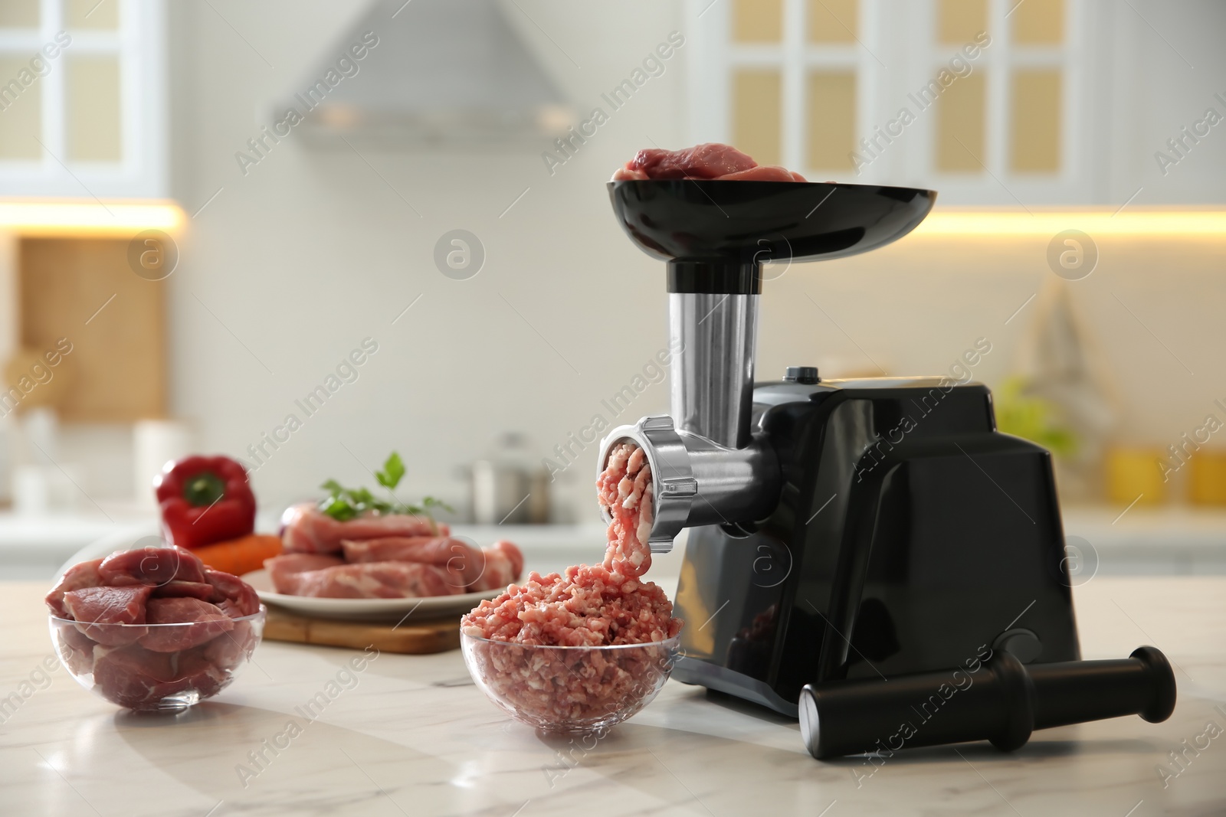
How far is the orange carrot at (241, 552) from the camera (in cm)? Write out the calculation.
Edges: (203, 563), (281, 542)
Real size ≈ 9.6 cm
Apparent size = √((281 - 203)² + (563 - 542)²) = 81 px
Focal length ≈ 1100 px
Depth = focal length × real size / apparent size = 1100 × 9.6 / 81 = 130.4 cm
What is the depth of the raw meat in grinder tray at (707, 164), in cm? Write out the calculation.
Edges: (612, 176), (804, 177)
Real size ≈ 14.1 cm
Apparent size = √((804 - 612)² + (177 - 176)²) = 192 px
Depth = focal length × real size / apparent size = 1100 × 14.1 / 192 = 80.8 cm
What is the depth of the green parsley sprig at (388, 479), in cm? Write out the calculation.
Edges: (321, 511), (447, 505)
Real size ≈ 13.7 cm
Apparent size = √((447 - 321)² + (511 - 505)²) = 126 px
Depth = focal length × real size / apparent size = 1100 × 13.7 / 126 = 119.6 cm
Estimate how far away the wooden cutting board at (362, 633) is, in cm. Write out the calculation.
Edges: (264, 626), (460, 638)
Real size ≈ 19.1 cm
Apparent size = √((460 - 264)² + (638 - 626)²) = 196 px
Depth = focal length × real size / apparent size = 1100 × 19.1 / 196 = 107.2 cm
